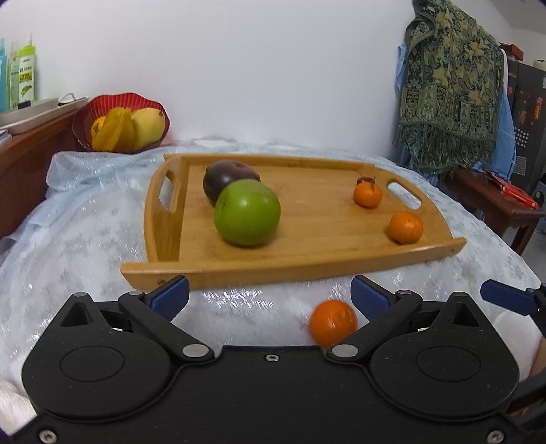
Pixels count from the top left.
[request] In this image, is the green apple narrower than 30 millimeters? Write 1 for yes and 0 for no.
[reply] 0
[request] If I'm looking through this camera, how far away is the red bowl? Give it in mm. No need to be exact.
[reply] 449
